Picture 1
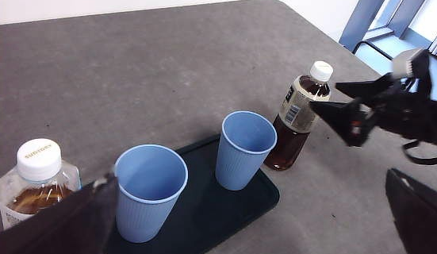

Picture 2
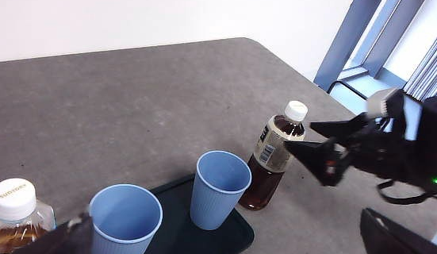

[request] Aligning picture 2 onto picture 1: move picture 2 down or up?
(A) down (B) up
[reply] (B) up
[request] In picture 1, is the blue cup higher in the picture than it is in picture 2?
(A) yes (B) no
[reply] (A) yes
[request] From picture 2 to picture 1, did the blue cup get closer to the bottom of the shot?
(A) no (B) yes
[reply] (A) no
